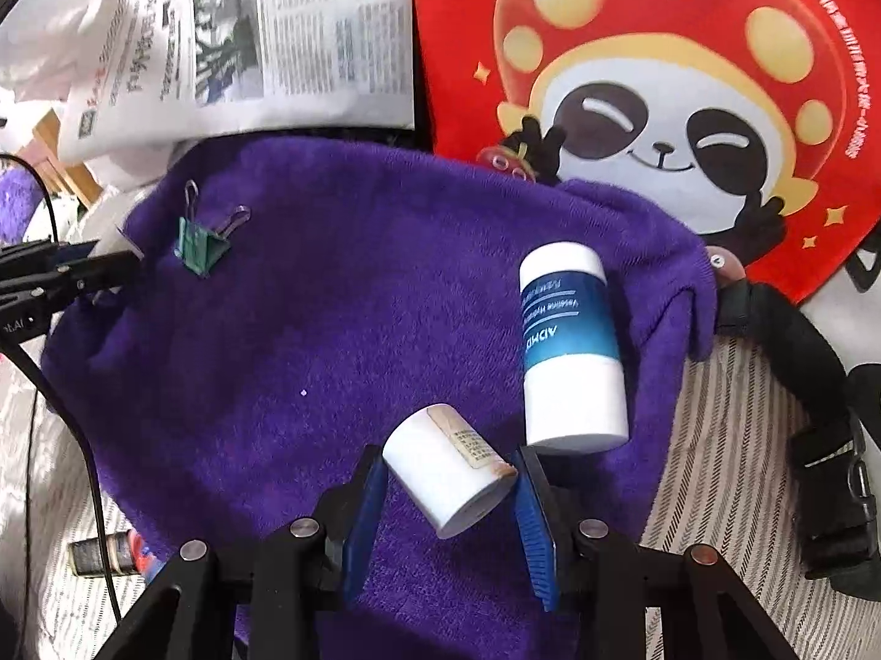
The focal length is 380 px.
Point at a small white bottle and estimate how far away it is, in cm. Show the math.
Pixel: (445, 471)
Opposite edges: (408, 495), (482, 439)
Apparent span = sqrt((482 - 408)^2 + (495 - 439)^2) = 93 px
Actual span: about 2.6 cm
Distance = focal length * actual span / apparent span = 380 * 2.6 / 93 = 10.6 cm
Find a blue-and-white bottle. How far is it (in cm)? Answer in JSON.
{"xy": [571, 348], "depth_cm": 11.7}
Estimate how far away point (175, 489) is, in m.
0.134
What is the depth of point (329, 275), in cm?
17.6
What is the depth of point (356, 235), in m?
0.186
